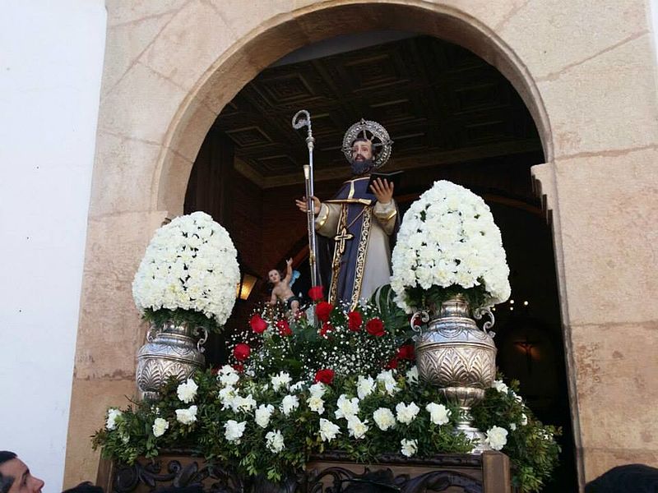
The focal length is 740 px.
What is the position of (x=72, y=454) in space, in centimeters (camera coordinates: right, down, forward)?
(-157, 128, 454)

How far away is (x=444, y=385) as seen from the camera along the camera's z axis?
10.1ft

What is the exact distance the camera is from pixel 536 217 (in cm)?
1095

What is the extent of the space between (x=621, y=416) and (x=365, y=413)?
1273mm

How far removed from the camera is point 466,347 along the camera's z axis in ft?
10.1

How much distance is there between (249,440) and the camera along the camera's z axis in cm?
320

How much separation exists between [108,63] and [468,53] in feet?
10.6

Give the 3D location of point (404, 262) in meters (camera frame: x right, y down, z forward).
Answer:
(0.34, 0.07, 3.32)

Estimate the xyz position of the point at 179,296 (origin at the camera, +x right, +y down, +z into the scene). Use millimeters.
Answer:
(-761, 254, 3783)

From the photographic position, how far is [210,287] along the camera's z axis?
388 centimetres

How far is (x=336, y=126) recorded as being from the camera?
8.17 metres

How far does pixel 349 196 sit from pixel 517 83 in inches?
49.8

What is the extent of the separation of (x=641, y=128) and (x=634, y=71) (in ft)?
1.15

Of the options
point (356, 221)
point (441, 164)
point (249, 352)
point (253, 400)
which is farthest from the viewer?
point (441, 164)

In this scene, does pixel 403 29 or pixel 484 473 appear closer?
pixel 484 473

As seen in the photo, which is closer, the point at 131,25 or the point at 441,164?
the point at 131,25

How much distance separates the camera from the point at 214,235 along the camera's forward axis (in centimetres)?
408

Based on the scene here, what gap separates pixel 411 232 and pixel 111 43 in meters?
3.17

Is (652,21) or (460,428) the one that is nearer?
(460,428)

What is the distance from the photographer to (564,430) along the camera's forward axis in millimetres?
9961

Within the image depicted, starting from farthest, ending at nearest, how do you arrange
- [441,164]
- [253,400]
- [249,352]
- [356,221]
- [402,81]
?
[441,164], [402,81], [356,221], [249,352], [253,400]

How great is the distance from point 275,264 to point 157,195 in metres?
4.71

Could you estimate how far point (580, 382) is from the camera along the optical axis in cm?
360
